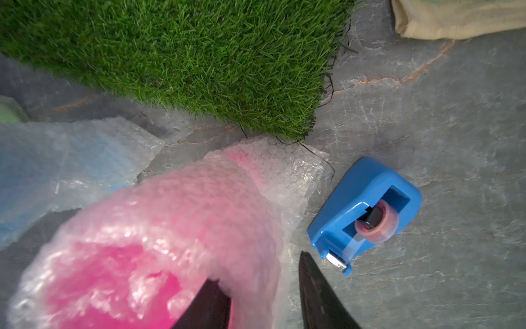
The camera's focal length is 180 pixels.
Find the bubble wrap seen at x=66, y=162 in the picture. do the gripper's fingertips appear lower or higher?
Lower

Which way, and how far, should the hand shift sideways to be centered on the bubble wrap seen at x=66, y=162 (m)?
Left by 0.18 meters

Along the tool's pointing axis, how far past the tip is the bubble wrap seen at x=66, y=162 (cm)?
8 centimeters

